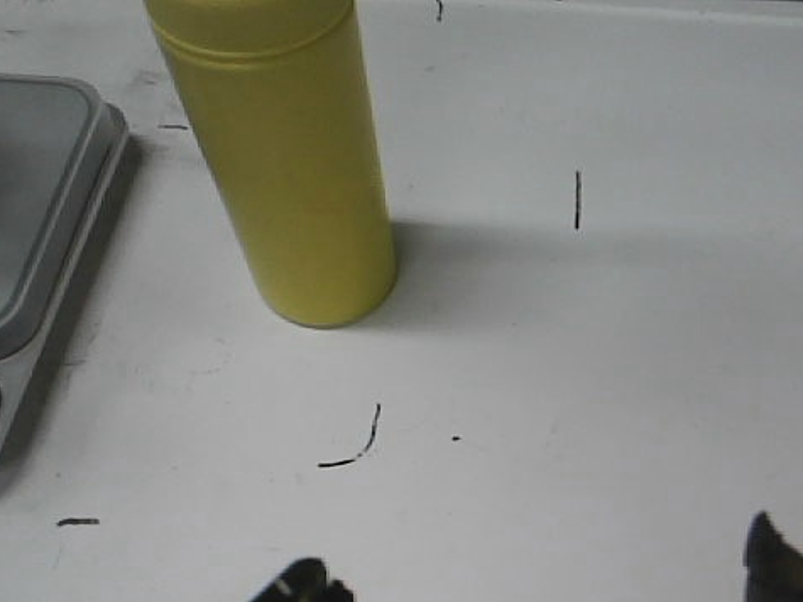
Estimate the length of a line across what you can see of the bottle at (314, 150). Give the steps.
True size ≈ 5.9 cm
Edge pixels: (208, 168), (375, 141)
Size in the image = √((375 − 208)² + (168 − 141)²) = 169 px
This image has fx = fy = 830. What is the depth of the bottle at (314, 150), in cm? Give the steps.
Distance from the camera = focal length × true size ÷ size in the image = 830 × 5.9 ÷ 169 = 29.0 cm
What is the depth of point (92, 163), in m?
0.377
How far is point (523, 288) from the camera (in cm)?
38.9
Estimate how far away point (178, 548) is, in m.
0.320
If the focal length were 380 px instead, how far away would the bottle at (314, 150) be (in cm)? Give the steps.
Distance from the camera = focal length × true size ÷ size in the image = 380 × 5.9 ÷ 169 = 13.3 cm
